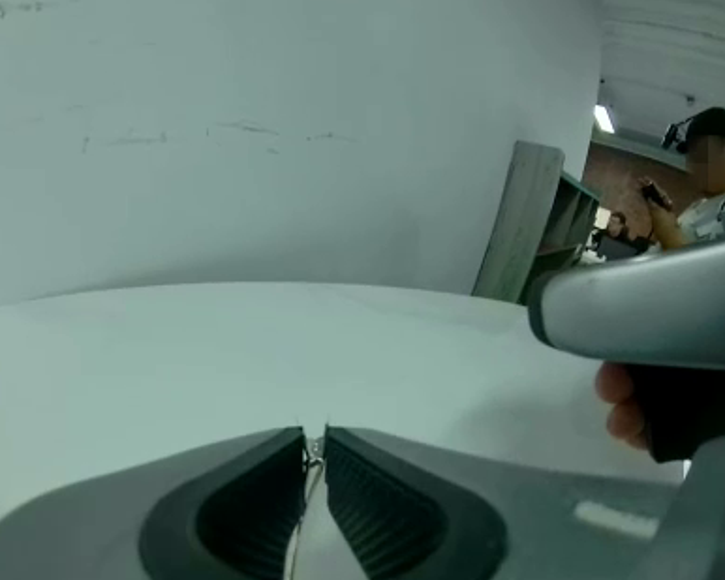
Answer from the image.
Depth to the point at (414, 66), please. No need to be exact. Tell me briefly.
The camera is separated from the point at (414, 66) by 0.38 m.
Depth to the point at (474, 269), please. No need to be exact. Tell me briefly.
The camera is separated from the point at (474, 269) by 0.78 m.
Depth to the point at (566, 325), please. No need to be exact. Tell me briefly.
The camera is separated from the point at (566, 325) by 0.08 m.
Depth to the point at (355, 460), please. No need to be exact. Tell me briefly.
The camera is separated from the point at (355, 460) by 0.09 m.
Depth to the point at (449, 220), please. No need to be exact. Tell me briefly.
The camera is separated from the point at (449, 220) by 0.60 m.
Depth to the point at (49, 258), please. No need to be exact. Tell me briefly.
The camera is separated from the point at (49, 258) by 0.19 m.
